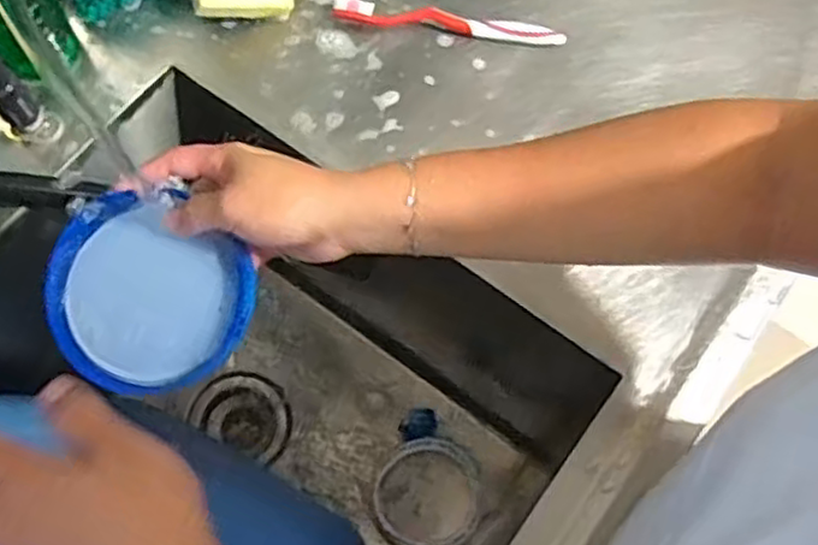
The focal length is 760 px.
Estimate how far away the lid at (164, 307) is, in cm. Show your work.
Edge pixels: (43, 294), (257, 294)
Real size ≈ 12.8 cm
Size in pixels = 257 - 43 = 214 px
Distance = focal length × real size / size in pixels = 760 × 12.8 / 214 = 45.5 cm
